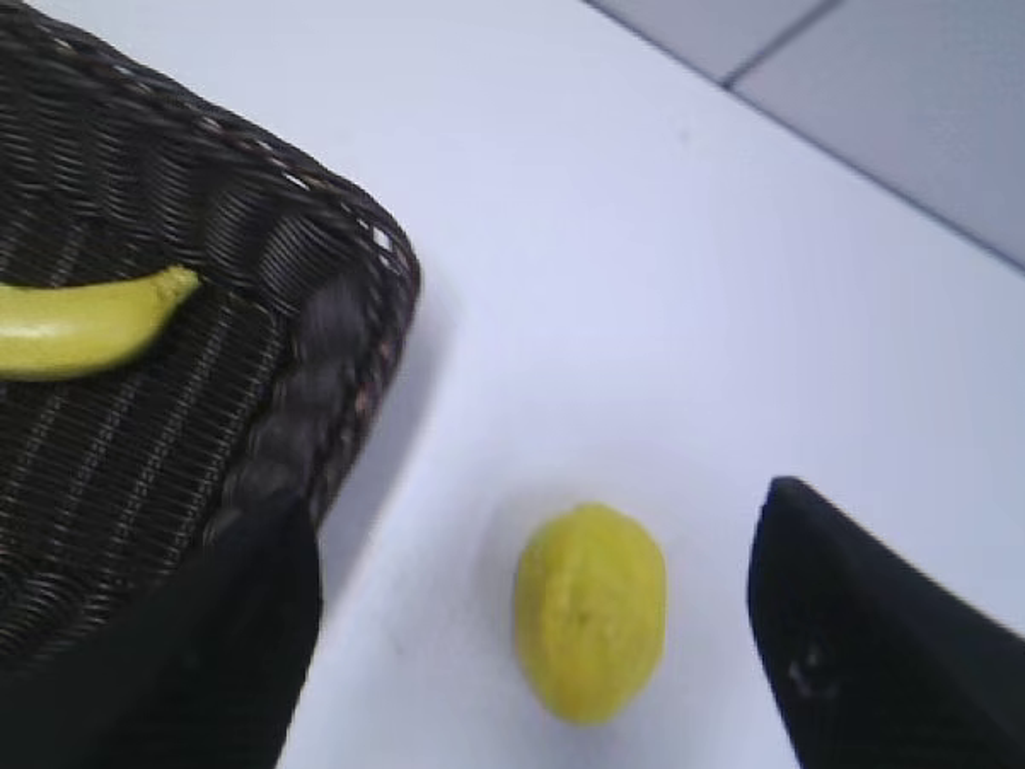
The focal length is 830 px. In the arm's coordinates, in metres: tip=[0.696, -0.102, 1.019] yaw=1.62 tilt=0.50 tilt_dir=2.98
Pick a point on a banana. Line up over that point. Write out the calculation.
Banana: at (62, 333)
Spot straight below the gripper: (468, 474)
Error right in the picture ≈ -0.149 m
Error up in the picture ≈ 0.054 m
Picture right, in the arm's axes = (cos(yaw), sin(yaw)) = (cos(1.62), sin(1.62)) = (-0.049, 0.999)
Picture up, in the arm's axes = (-sin(yaw), cos(yaw)) = (-0.999, -0.049)
Move = error right × picture right + error up × picture up = -0.149 × (-0.049, 0.999) + 0.054 × (-0.999, -0.049) = (-0.047, -0.151) m
Goal = tip + move = (0.696, -0.102) + (-0.047, -0.151) = (0.649, -0.253) m
Length of the move = √((-0.047)² + (-0.151)²) = 0.158 m
Lined up already (within 0.02 m)? 0.158 ≥ 0.02, so no
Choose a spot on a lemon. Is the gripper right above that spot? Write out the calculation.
Lemon: at (592, 575)
Spot straight below the gripper: (468, 474)
Error right in the picture ≈ 0.042 m
Error up in the picture ≈ -0.034 m
Picture right, in the arm's axes = (cos(yaw), sin(yaw)) = (cos(1.62), sin(1.62)) = (-0.049, 0.999)
Picture up, in the arm's axes = (-sin(yaw), cos(yaw)) = (-0.999, -0.049)
Move = error right × picture right + error up × picture up = 0.042 × (-0.049, 0.999) + (-0.034) × (-0.999, -0.049) = (0.032, 0.044) m
Goal = tip + move = (0.696, -0.102) + (0.032, 0.044) = (0.728, -0.058) m
Length of the move = √(0.032² + 0.044²) = 0.054 m
Lined up (within 0.02 m)? 0.054 ≥ 0.02, so no
